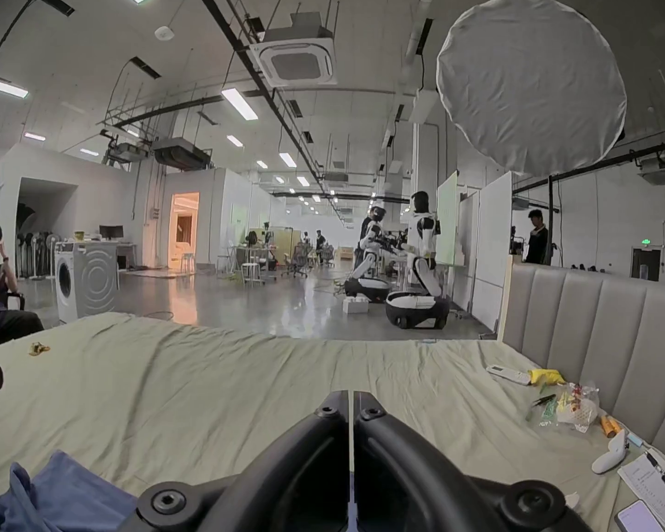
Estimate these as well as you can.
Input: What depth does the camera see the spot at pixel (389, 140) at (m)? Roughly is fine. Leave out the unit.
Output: 6.80
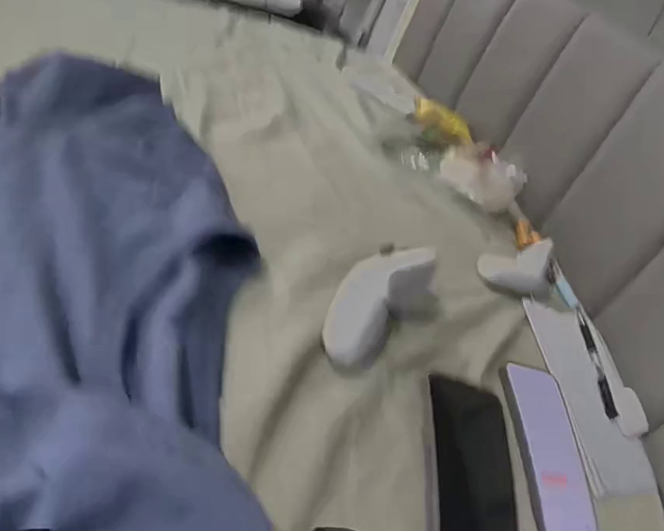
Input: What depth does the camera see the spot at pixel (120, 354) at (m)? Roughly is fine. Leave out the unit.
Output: 0.22
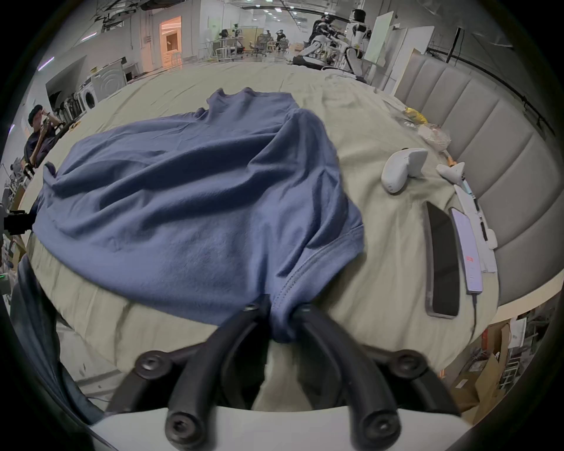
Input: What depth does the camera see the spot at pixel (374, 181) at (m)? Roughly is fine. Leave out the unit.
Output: 0.19
